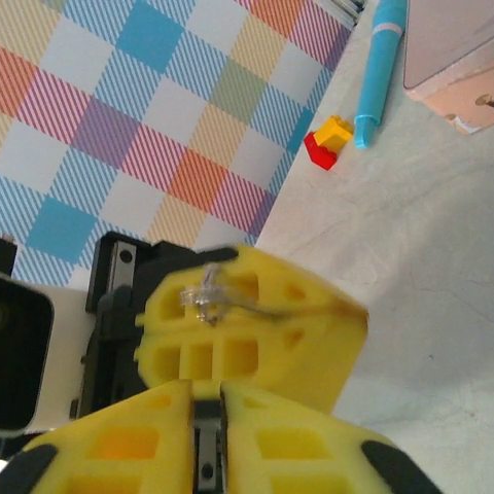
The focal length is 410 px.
Question: Work out where to send the fingers, relative to themselves, to reach the box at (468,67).
Answer: 8.5 in right, 2.4 in up, 11.5 in forward

